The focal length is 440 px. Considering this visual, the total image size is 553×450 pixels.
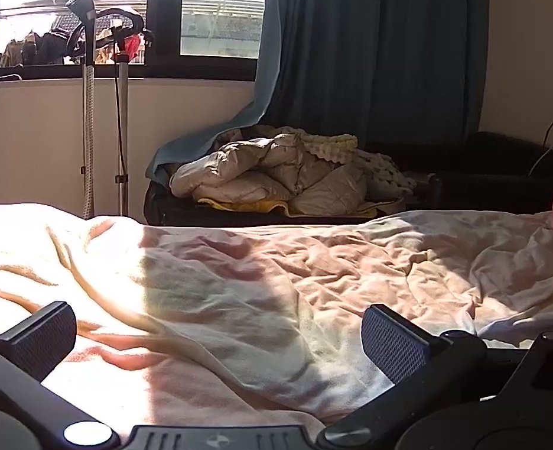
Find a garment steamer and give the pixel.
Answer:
(90,100)

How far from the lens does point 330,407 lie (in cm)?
35.7

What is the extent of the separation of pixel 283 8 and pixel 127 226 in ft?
4.51

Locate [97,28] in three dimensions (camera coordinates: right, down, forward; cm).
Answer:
(-58.7, -65.9, 129.0)

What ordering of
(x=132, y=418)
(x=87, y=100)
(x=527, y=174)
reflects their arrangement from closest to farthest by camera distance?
(x=132, y=418)
(x=87, y=100)
(x=527, y=174)

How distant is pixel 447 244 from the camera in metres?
0.76

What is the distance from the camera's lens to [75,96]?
1585mm

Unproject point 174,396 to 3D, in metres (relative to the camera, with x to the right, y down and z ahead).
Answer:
(-0.082, 0.145, 0.346)

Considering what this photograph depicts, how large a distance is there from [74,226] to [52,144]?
4.149 feet

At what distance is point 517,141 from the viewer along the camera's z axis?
1.78 m

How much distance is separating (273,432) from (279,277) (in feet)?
1.68

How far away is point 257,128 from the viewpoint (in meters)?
1.63

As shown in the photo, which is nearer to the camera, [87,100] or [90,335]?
[90,335]

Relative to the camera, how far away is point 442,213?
2.905 ft

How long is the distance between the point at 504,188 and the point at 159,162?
1.21m

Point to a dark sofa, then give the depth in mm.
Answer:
(495,159), 1879 mm

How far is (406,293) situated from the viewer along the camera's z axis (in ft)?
1.91

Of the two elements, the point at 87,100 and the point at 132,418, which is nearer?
the point at 132,418

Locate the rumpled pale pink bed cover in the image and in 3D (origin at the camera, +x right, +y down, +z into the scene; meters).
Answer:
(223, 271), at (-0.068, 0.061, 0.573)

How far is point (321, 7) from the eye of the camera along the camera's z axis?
170.2cm
